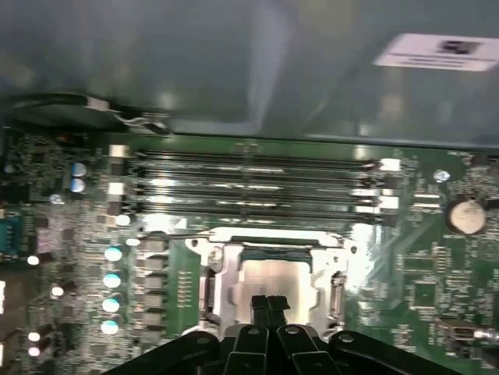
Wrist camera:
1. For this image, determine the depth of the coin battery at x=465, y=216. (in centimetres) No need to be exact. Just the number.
18
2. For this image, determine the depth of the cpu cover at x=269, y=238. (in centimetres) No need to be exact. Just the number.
18
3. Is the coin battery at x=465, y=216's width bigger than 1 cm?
yes
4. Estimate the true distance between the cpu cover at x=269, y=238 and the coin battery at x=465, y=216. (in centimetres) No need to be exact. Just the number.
12
